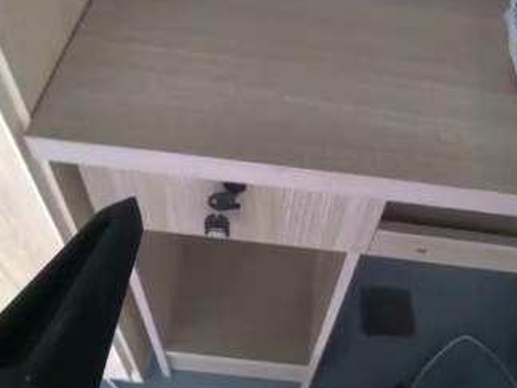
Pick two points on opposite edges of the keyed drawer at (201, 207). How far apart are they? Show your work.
Physical span ≈ 29.1 cm
Edges: (90, 195), (374, 226)
Span in pixels = √((374 - 90)² + (226 - 195)²) = 286 px
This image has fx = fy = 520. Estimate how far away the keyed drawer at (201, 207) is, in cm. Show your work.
Depth = focal length × physical span / span in pixels = 520 × 29.1 / 286 = 52.9 cm
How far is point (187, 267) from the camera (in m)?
1.121
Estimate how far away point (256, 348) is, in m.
1.039
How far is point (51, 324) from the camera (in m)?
0.090
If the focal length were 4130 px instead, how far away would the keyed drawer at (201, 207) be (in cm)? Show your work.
Depth = focal length × physical span / span in pixels = 4130 × 29.1 / 286 = 420.2 cm
